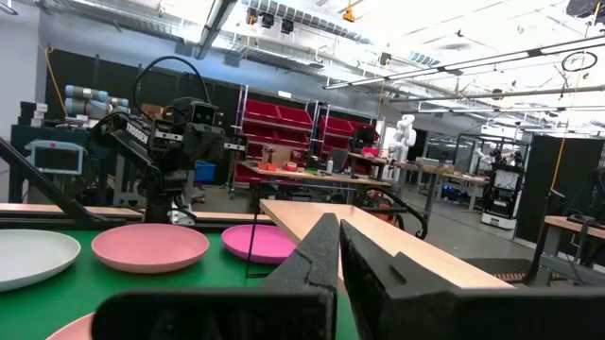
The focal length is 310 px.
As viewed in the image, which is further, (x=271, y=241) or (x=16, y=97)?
(x=16, y=97)

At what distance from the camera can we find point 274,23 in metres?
4.30

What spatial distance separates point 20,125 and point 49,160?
1.000 feet

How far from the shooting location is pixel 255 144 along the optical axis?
400.2 cm

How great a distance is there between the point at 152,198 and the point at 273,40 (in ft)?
13.87

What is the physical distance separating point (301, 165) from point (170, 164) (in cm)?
289.1

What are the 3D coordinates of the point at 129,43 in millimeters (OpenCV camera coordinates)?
(-2597, -1891, 4506)

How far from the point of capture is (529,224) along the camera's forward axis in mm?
3789

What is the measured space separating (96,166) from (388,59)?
4.25m

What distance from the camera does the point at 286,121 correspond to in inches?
168.67

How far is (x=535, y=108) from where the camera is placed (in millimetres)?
4891

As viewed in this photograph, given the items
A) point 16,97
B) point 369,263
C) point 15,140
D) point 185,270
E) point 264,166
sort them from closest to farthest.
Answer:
1. point 369,263
2. point 185,270
3. point 15,140
4. point 264,166
5. point 16,97

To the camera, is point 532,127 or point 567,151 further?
point 532,127

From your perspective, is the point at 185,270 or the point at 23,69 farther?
the point at 23,69

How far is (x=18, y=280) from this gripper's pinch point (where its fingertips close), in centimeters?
48.4

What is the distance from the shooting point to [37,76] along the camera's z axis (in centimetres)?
408.3

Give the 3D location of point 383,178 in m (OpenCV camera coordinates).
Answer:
(1.073, 0.092, 4.147)

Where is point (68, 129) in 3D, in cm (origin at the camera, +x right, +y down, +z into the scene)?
(-167.6, -29.5, 215.9)

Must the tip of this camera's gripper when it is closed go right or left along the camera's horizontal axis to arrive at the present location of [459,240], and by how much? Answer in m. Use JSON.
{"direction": "right", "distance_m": 1.911}

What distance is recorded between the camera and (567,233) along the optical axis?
208.2 cm

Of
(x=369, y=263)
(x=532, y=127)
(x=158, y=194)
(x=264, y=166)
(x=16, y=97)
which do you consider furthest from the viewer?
(x=532, y=127)

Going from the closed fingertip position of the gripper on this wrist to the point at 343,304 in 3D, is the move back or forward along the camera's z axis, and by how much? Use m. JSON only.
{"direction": "forward", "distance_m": 0.403}

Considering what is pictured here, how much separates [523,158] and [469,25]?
2.34m

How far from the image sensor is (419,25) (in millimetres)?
4082

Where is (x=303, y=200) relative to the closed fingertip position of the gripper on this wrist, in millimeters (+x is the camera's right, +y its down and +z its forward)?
(-12, 277, 2974)

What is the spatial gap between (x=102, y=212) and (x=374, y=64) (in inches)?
193.81

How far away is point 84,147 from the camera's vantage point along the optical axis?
215.3 centimetres
